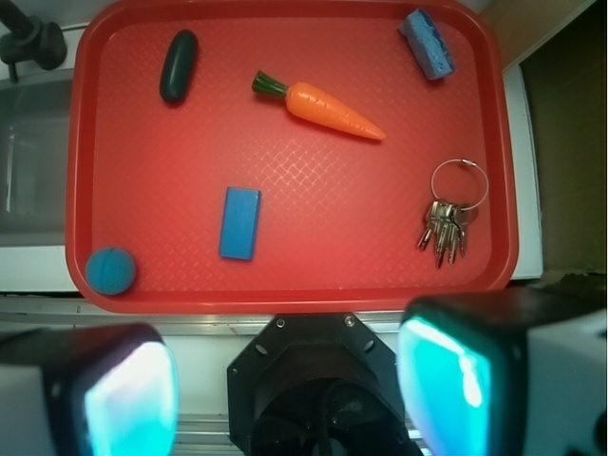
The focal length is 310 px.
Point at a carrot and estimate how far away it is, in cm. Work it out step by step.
Pixel: (323, 106)
Edge pixels: (255, 79), (384, 137)
Span in the image = √((384 − 255)² + (137 − 79)²) = 141 px
Real span ≈ 12.6 cm
Distance from the camera = focal length × real span ÷ span in the image = 310 × 12.6 ÷ 141 = 27.7 cm
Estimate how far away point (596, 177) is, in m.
0.239
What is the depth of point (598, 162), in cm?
23.5
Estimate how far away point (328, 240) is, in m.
0.285
